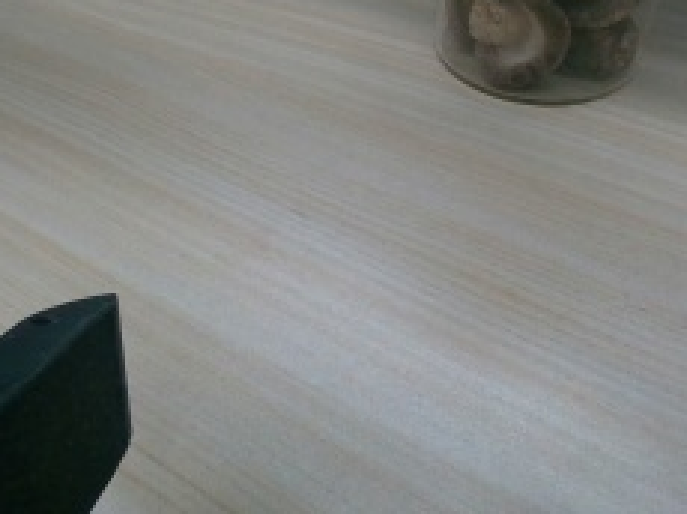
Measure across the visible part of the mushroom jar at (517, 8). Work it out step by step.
Physical size: about 5.9 cm
Opposite edges: (440, 8), (652, 8)
Size in the image = 652 - 440 = 212 px
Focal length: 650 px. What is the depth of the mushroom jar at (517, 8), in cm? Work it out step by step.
Distance from the camera = focal length * physical size / size in the image = 650 * 5.9 / 212 = 18.1 cm
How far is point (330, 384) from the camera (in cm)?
13.1
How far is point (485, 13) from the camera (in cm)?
18.0
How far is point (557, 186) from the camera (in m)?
0.168
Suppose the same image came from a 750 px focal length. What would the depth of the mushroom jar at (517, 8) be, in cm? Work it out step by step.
Distance from the camera = focal length * physical size / size in the image = 750 * 5.9 / 212 = 20.9 cm
